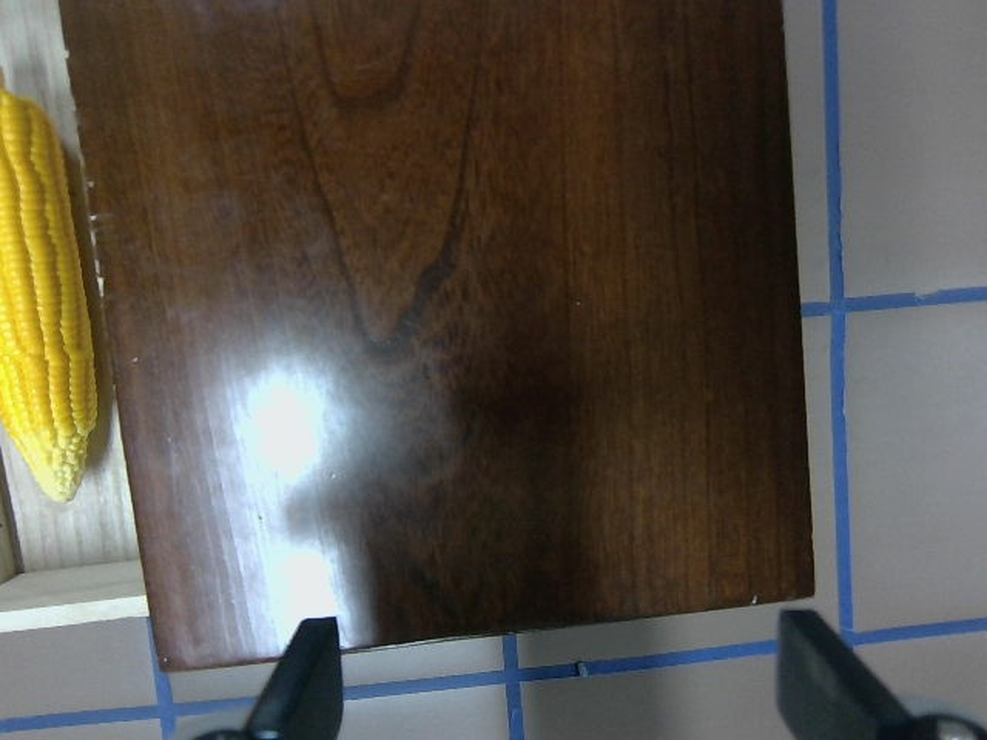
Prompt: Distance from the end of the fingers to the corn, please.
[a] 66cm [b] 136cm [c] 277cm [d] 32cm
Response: d

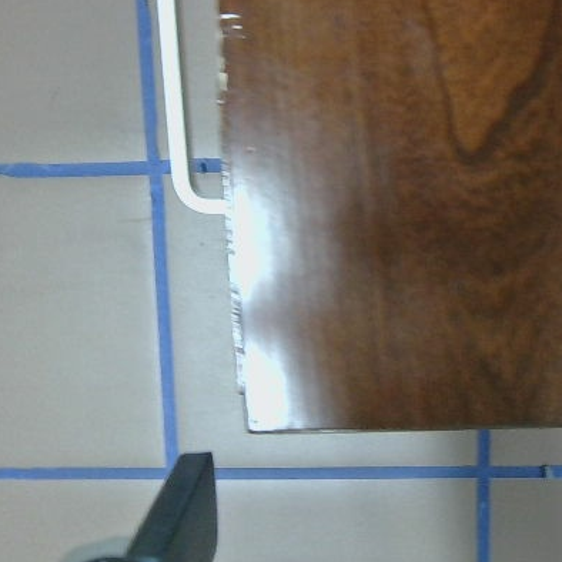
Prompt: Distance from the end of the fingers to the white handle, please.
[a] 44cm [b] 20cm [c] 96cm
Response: b

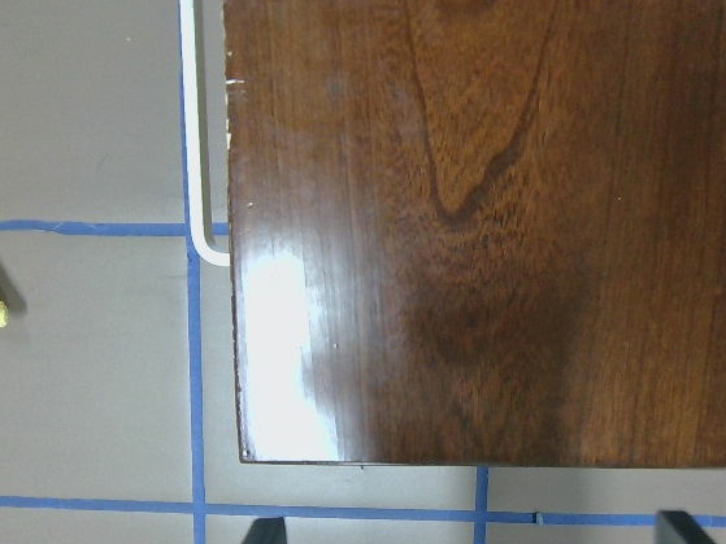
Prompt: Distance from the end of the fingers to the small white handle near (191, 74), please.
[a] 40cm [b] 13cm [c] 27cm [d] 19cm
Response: c

